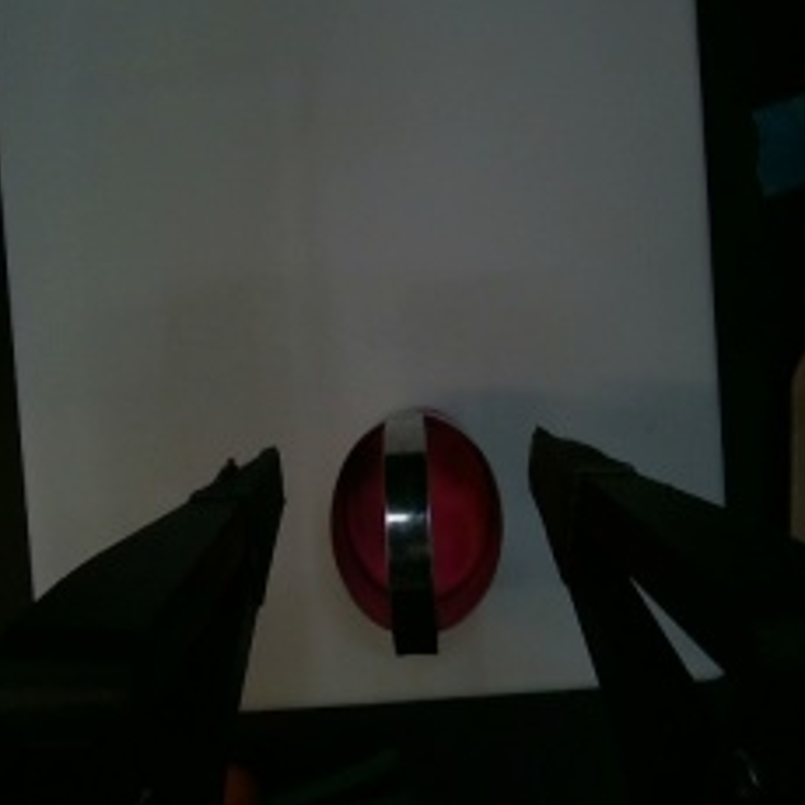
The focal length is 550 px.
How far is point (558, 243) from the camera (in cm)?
18.5
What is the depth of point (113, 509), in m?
0.202
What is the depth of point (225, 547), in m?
0.104
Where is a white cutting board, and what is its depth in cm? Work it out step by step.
Pixel: (295, 204)
Edges: (15, 340), (707, 298)
Apparent span = √((707 - 15)² + (340 - 298)²) = 693 px
True span ≈ 24.7 cm
Depth = focal length × true span / apparent span = 550 × 24.7 / 693 = 19.6 cm
